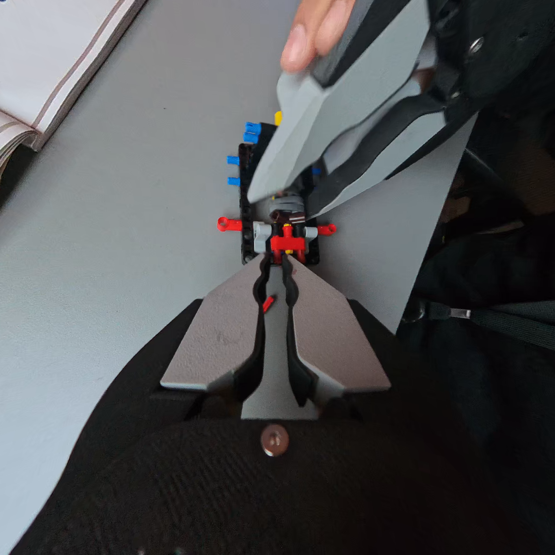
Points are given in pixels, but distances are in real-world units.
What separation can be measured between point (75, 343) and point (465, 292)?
1.037 feet

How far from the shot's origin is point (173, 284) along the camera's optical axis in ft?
0.50

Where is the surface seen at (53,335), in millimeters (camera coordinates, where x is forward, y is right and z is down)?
(130, -125, 32)

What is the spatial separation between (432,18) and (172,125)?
0.15 meters

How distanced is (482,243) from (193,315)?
304 millimetres

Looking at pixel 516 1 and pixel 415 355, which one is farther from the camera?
pixel 415 355

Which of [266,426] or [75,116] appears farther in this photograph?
[75,116]

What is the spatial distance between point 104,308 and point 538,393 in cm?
30.0

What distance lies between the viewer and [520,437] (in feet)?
0.55

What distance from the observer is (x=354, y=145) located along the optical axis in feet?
0.48

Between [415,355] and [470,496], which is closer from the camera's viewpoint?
[470,496]

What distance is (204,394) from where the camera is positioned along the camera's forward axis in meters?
0.06

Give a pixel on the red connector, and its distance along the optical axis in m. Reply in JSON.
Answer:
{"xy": [287, 242], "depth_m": 0.147}

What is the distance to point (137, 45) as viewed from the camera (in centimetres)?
15.6

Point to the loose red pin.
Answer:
(268,303)

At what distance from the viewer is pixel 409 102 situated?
119 mm

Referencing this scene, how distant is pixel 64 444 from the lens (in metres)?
0.13

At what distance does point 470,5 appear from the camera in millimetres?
82

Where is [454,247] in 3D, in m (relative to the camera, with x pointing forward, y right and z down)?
(0.266, 0.202, -0.034)
